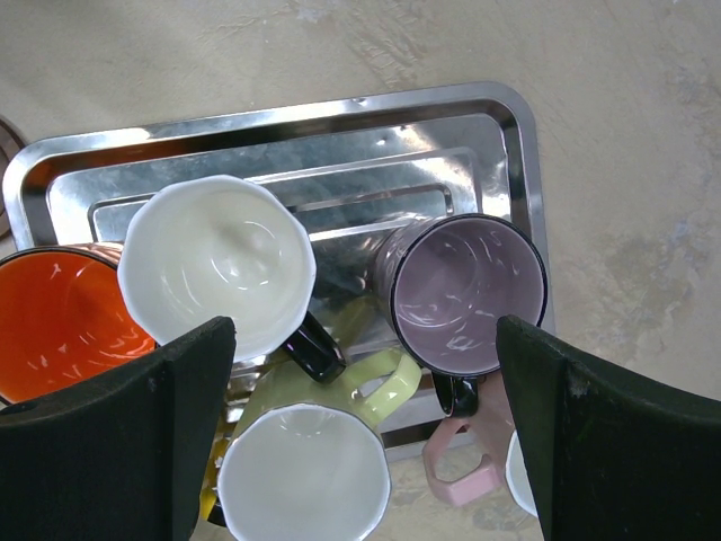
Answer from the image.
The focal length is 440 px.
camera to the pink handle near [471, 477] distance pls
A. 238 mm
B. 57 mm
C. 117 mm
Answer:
A. 238 mm
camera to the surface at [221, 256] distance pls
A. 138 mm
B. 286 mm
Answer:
B. 286 mm
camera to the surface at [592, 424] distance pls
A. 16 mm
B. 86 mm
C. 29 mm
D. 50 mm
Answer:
B. 86 mm
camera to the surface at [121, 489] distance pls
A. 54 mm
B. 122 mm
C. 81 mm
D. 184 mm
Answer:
C. 81 mm
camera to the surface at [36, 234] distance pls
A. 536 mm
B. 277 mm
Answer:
B. 277 mm
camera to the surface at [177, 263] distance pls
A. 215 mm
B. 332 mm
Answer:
A. 215 mm
